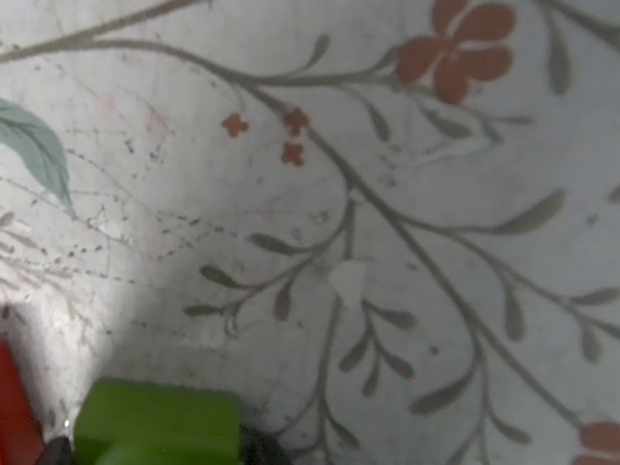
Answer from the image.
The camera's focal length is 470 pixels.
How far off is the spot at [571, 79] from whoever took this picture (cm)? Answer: Around 8.3 cm.
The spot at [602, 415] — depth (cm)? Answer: Approximately 10.3 cm.
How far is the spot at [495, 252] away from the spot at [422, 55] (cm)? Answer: That's roughly 3.3 cm.
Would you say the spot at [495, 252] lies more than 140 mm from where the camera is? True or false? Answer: false
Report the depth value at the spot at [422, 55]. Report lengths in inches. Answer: Roughly 3.1 in from the viewpoint.
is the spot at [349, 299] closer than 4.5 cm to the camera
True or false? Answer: false
